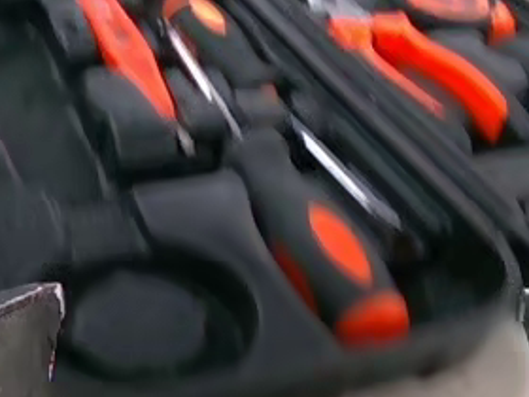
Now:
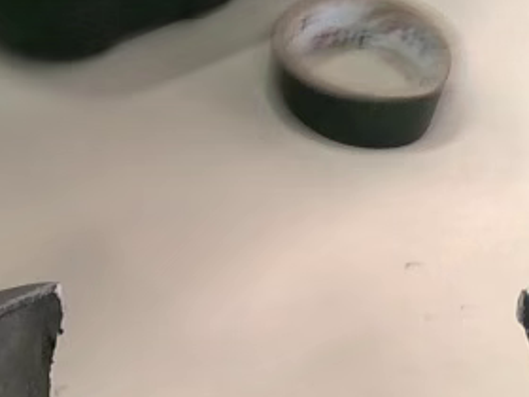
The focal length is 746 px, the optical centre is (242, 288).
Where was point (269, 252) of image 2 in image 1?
out of view
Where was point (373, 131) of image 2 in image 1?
out of view
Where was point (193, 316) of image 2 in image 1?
out of view
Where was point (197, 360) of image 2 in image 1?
out of view
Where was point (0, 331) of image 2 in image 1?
on the gripper
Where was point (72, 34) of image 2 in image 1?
out of view
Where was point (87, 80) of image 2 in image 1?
out of view
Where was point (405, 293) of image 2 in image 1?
out of view
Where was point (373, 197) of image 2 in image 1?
out of view
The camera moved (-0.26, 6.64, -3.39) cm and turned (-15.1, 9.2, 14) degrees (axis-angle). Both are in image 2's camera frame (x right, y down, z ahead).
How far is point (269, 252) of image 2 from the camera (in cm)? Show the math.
Same point in image 1: out of view, so can't triangulate
Estimated depth ≈ 18.0 cm
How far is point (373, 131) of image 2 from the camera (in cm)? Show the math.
Same point in image 1: out of view, so can't triangulate
Estimated depth ≈ 20.1 cm
